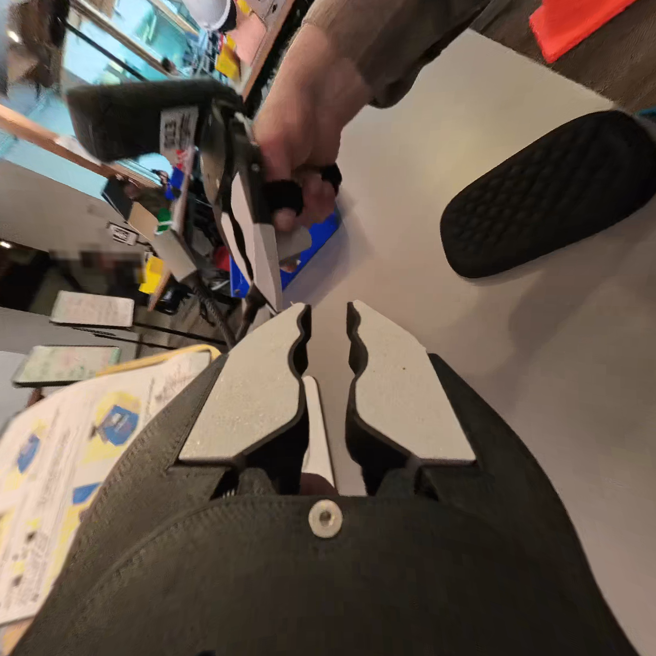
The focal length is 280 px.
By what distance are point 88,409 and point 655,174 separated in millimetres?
709

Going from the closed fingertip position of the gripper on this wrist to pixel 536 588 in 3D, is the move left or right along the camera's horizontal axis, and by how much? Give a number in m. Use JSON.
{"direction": "right", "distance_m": 0.031}

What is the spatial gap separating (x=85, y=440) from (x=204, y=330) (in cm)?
339.8

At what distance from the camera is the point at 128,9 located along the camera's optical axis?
4694 millimetres

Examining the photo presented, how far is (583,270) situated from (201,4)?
1.808 m

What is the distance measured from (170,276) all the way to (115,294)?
772 mm

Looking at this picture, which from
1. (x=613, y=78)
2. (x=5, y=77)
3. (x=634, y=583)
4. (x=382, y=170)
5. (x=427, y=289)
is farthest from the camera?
(x=5, y=77)

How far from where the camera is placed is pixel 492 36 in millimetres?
1298

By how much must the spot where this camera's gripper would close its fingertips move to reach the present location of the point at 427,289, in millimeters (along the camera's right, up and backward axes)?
(136, 42, -235)

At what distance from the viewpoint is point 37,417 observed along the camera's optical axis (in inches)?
17.82

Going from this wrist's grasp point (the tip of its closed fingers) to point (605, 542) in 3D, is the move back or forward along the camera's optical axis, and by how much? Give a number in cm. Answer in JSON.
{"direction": "forward", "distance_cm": 6.6}

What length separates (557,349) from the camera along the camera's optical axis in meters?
0.257

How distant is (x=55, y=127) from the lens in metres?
4.694

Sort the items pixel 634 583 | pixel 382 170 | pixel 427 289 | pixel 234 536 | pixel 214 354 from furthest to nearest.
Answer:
pixel 382 170 > pixel 214 354 > pixel 427 289 > pixel 634 583 > pixel 234 536

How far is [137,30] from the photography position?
15.292 ft

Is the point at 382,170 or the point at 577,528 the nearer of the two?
the point at 577,528

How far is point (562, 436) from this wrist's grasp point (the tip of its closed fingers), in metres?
0.250

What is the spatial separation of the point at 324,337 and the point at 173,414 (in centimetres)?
44.7

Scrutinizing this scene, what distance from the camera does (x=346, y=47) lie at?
0.216 metres

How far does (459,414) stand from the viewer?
7.2 centimetres

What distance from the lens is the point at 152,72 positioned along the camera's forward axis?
441.8 cm

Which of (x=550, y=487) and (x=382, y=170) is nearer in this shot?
(x=550, y=487)

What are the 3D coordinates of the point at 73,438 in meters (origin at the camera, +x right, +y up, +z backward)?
(-0.367, -0.159, -0.396)

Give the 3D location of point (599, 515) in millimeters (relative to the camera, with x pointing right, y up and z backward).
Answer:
(211, -146, -214)

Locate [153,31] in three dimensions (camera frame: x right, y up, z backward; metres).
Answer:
(-3.068, 5.197, -4.831)

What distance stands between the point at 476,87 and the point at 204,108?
1.313 feet

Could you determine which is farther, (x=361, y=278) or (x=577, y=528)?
(x=361, y=278)
